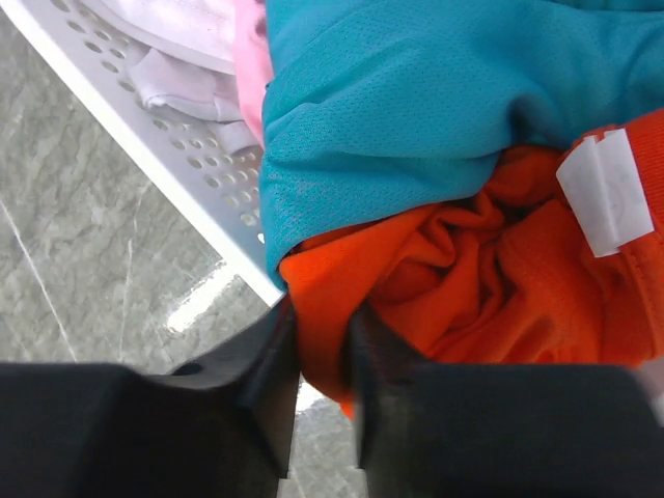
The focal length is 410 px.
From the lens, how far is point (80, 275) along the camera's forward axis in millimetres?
285

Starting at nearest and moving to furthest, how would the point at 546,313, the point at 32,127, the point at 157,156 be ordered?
the point at 546,313
the point at 157,156
the point at 32,127

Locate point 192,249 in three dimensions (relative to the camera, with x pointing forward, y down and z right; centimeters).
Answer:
(26.6, 0.1, -9.7)

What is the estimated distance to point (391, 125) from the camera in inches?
4.28

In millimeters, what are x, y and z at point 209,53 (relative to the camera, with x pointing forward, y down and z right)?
(199, -95, -64)

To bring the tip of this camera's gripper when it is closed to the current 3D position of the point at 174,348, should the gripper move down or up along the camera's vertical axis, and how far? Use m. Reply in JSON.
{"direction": "down", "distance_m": 0.051}

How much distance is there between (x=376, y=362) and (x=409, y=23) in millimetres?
89

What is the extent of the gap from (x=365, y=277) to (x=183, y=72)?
14.6 cm

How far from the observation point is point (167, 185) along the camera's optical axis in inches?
6.47

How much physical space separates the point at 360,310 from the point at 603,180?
0.071m

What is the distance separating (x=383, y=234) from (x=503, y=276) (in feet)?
0.180

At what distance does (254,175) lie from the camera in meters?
0.205

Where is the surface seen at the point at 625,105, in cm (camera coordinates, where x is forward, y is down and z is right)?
(12.9, -4.5, 9.1)

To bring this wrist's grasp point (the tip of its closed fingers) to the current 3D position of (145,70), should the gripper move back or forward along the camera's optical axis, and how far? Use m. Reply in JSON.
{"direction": "forward", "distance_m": 0.033}

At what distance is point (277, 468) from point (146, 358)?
0.758ft

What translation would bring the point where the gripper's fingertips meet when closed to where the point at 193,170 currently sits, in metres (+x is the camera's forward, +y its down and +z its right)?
(0.026, -0.051, -0.058)

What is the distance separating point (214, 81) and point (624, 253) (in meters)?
0.187

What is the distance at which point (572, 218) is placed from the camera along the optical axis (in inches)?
5.31

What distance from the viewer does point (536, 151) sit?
0.139 metres

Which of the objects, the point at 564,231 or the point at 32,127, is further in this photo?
the point at 32,127

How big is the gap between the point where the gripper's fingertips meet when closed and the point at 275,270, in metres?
0.030

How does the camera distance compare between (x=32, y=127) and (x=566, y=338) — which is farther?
(x=32, y=127)

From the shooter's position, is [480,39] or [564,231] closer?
[480,39]

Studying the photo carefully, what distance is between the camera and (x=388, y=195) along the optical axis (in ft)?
0.374

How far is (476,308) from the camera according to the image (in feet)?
0.461

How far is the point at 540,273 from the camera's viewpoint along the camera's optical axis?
133 mm

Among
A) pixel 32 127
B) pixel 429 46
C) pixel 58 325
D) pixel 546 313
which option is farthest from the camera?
pixel 58 325
